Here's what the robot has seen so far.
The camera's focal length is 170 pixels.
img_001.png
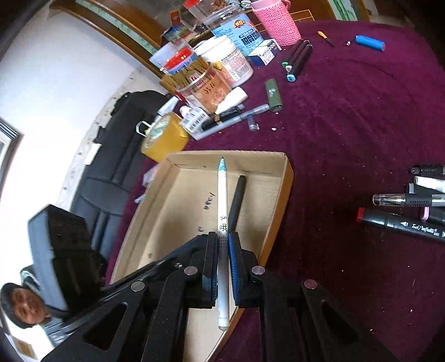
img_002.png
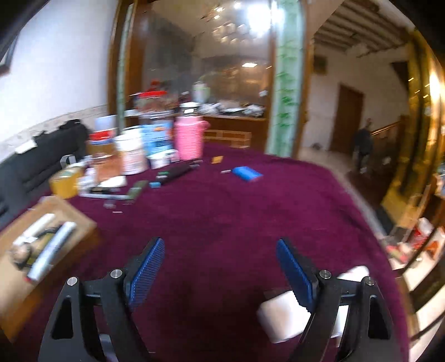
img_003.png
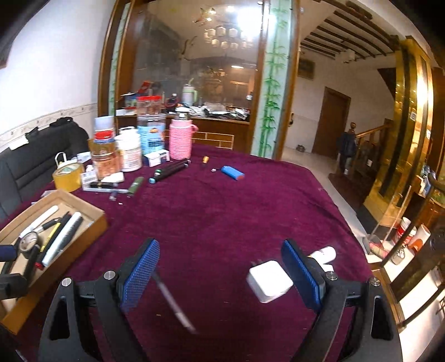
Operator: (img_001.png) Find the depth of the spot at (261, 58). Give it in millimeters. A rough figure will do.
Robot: 280 mm
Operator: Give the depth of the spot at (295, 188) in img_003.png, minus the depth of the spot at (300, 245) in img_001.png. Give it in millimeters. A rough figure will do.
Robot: 373 mm
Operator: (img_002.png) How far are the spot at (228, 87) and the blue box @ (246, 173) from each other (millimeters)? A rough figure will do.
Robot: 1044 mm
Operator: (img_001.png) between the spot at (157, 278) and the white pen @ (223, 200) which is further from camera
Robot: the white pen @ (223, 200)
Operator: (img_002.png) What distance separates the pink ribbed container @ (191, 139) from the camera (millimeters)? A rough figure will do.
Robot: 505 mm
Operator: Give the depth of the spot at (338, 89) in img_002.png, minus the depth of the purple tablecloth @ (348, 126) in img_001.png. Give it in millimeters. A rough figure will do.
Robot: 2948 mm
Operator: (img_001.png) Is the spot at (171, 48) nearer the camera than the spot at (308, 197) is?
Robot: nope
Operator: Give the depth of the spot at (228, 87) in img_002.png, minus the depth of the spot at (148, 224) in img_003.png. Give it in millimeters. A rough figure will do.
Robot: 869 mm
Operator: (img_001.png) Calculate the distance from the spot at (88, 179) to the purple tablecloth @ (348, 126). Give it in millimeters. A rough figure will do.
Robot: 1286 mm
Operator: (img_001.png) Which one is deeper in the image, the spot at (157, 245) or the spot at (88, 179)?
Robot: the spot at (88, 179)
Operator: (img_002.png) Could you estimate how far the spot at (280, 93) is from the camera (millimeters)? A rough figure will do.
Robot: 1093 mm
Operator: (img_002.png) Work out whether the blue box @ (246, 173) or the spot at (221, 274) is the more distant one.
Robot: the blue box @ (246, 173)
